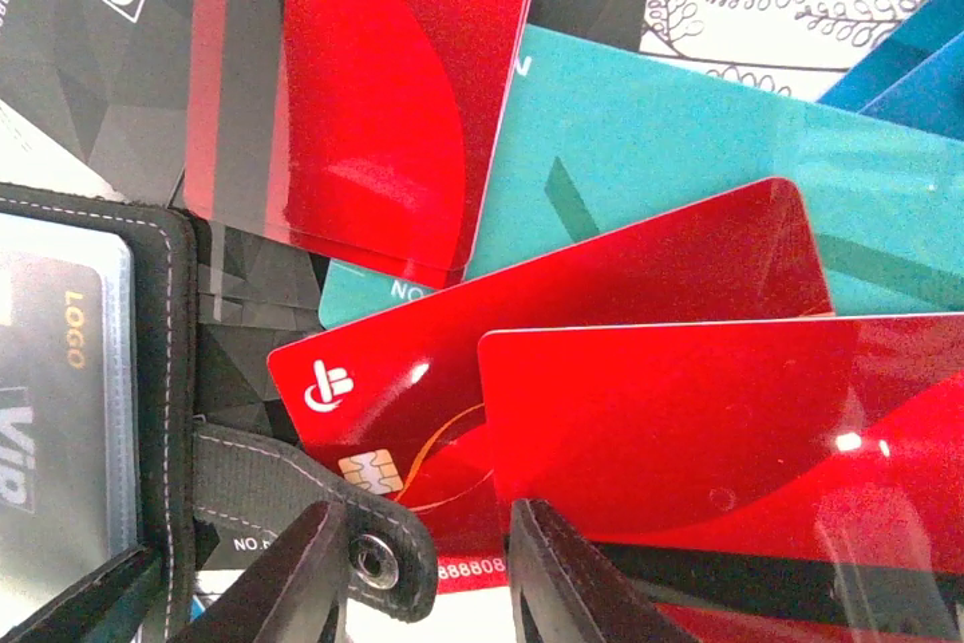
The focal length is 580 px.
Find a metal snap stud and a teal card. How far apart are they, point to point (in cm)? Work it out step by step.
Metal snap stud: at (374, 556), depth ≈ 10.3 cm
Teal card: at (633, 134), depth ≈ 7.8 cm
Offset in the image plane ≈ 7.7 cm
Depth offset = 10.3 - 7.8 = 2.5 cm
Total distance = √(offset in the image plane² + depth offset²) = √(7.7² + 2.5²) = 8.1 cm
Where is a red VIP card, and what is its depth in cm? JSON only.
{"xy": [755, 452], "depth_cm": 8.0}
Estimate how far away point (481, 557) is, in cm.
10.0
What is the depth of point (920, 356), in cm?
7.1
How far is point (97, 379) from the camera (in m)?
0.108
